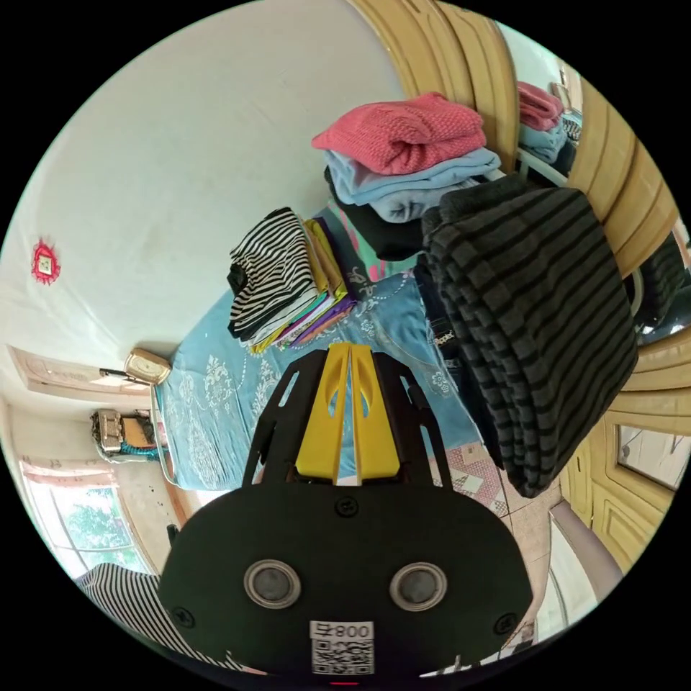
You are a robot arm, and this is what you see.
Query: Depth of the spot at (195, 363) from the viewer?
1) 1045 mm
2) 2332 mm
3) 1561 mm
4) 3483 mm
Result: 1
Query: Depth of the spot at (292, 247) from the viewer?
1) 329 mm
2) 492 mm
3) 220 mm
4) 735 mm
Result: 2
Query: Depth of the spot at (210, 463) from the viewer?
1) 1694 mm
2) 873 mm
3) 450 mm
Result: 2
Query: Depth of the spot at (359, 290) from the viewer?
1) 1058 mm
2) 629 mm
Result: 2
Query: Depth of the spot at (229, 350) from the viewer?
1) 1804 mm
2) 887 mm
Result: 2
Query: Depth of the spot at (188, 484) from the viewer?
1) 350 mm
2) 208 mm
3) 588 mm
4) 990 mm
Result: 4
